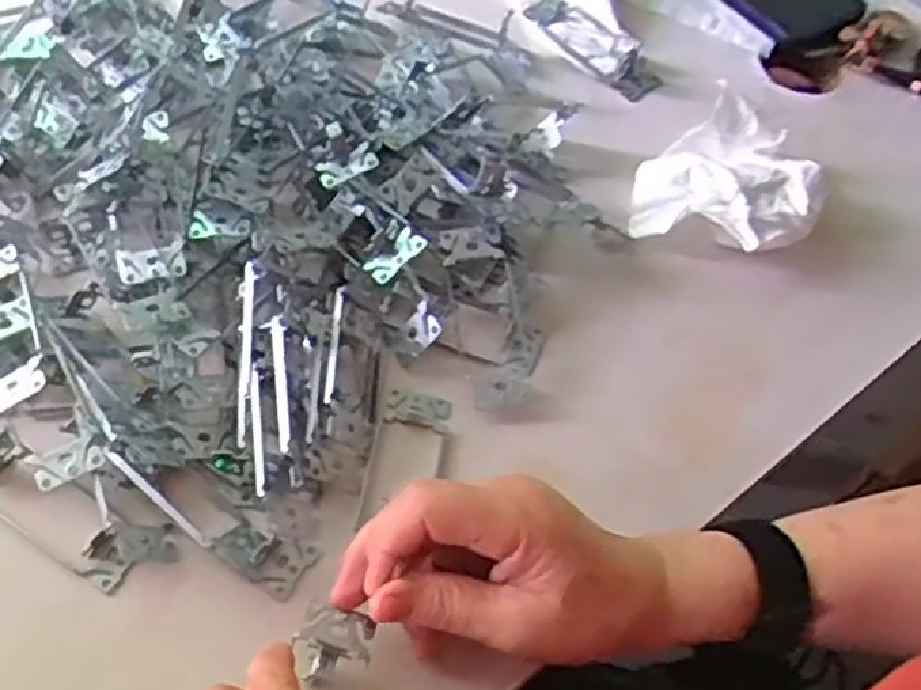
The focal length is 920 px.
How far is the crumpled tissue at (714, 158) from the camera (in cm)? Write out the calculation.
Edges: (634, 174), (824, 173)
True size ≈ 11.5 cm
Apparent size = √((824 - 634)² + (174 - 173)²) = 190 px
Distance = focal length × true size / apparent size = 920 × 11.5 / 190 = 55.7 cm
